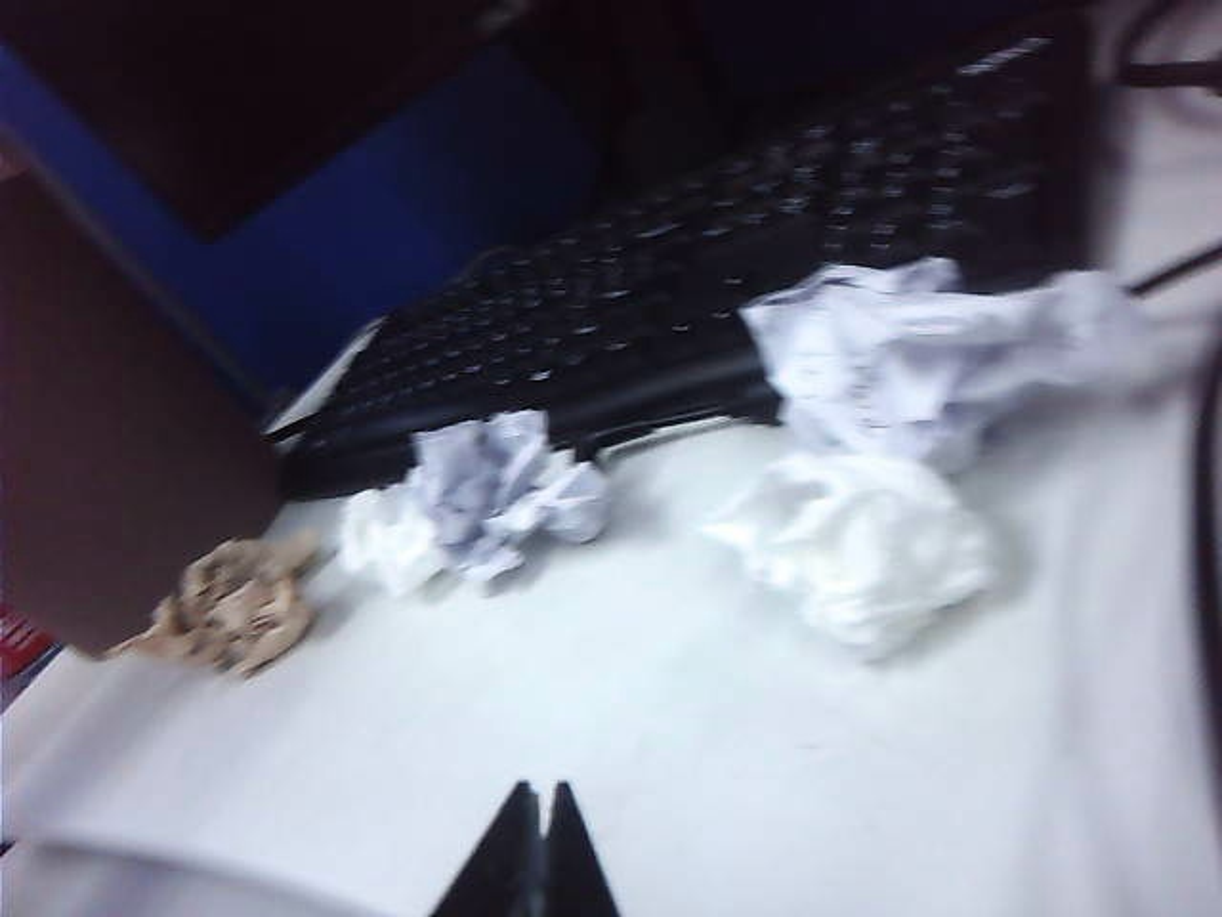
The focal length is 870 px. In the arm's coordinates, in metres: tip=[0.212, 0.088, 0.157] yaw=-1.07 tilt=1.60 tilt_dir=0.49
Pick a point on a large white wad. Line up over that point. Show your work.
Large white wad: pixel (860, 545)
Where the gripper would land: below the picture
Offset right in the picture ≈ 0.034 m
Offset up in the picture ≈ 0.085 m
Picture right, in the arm's axes = (cos(yaw), sin(yaw)) = (cos(-1.07), sin(-1.07)) = (0.480, -0.877)
Picture up, in the arm's axes = (-sin(yaw), cos(yaw)) = (0.877, 0.480)
Move = offset right * picture right + offset up * picture up = 0.034 * (0.480, -0.877) + 0.085 * (0.877, 0.480) = (0.091, 0.011) m
Goal = tip + move = (0.212, 0.088) + (0.091, 0.011) = (0.303, 0.099) m
Distance to move = sqrt(0.091^2 + 0.011^2) = 0.092 m
Lined up already (within 0.02 m)? 0.092 >= 0.02, so no
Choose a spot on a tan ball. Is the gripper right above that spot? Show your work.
Tan ball: pixel (230, 602)
Where the gripper would land: below the picture
Offset right in the picture ≈ -0.220 m
Offset up in the picture ≈ 0.221 m
Picture right, in the arm's axes = (cos(yaw), sin(yaw)) = (cos(-1.07), sin(-1.07)) = (0.480, -0.877)
Picture up, in the arm's axes = (-sin(yaw), cos(yaw)) = (0.877, 0.480)
Move = offset right * picture right + offset up * picture up = -0.220 * (0.480, -0.877) + 0.221 * (0.877, 0.480) = (0.088, 0.299) m
Goal = tip + move = (0.212, 0.088) + (0.088, 0.299) = (0.300, 0.387) m
Distance to move = sqrt(0.088^2 + 0.299^2) = 0.312 m
Lined up (within 0.02 m)? 0.312 >= 0.02, so no
